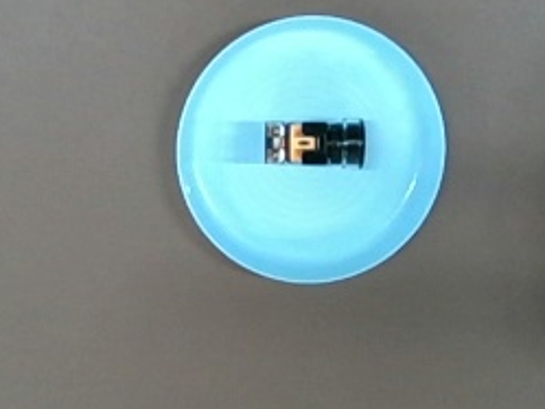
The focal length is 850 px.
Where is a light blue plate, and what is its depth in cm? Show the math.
Position in the image: (292, 221)
Opposite edges: (216, 244), (406, 54)
Span in pixels = √((406 − 216)² + (244 − 54)²) = 269 px
True span ≈ 18.6 cm
Depth = focal length × true span ÷ span in pixels = 850 × 18.6 ÷ 269 = 58.8 cm
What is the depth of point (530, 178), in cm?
61.0
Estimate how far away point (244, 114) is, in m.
0.595
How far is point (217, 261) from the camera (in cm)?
61.4
